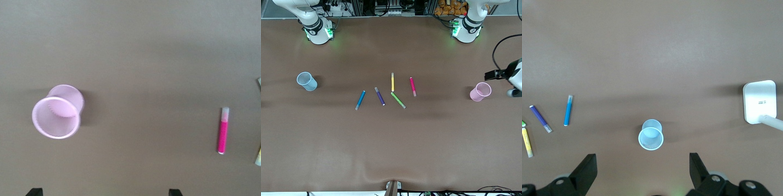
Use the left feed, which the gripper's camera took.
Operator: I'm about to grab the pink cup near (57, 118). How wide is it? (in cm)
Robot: 8.7cm
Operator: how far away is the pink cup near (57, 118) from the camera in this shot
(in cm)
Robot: 49.9cm
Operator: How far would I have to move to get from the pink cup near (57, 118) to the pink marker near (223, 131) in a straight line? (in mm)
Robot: 416mm
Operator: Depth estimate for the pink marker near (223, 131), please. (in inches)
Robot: 21.3in
